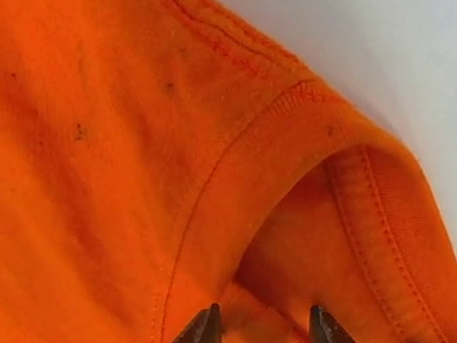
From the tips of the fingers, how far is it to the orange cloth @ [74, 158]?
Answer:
6.9 cm
